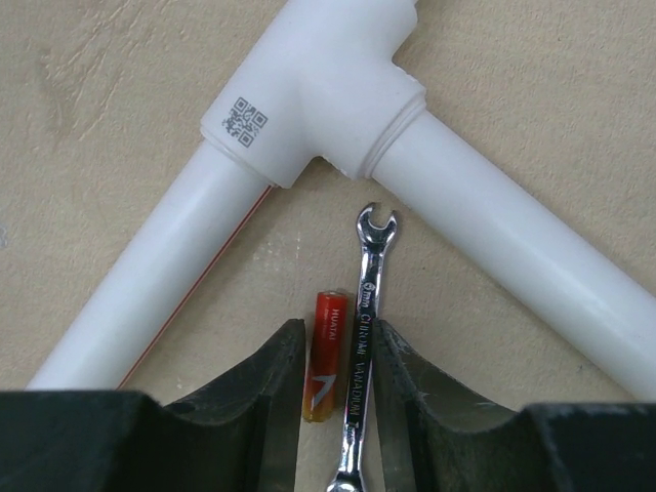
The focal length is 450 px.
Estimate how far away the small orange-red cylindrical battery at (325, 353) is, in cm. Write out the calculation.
Actual span ≈ 4.4 cm
Edge pixels: (316, 421), (334, 292)
Apparent span = sqrt((334 - 316)^2 + (421 - 292)^2) = 130 px
Depth = focal length * actual span / apparent span = 450 * 4.4 / 130 = 15.2 cm
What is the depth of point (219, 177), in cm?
12.8
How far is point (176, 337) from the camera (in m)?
0.16
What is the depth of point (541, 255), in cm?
12.2
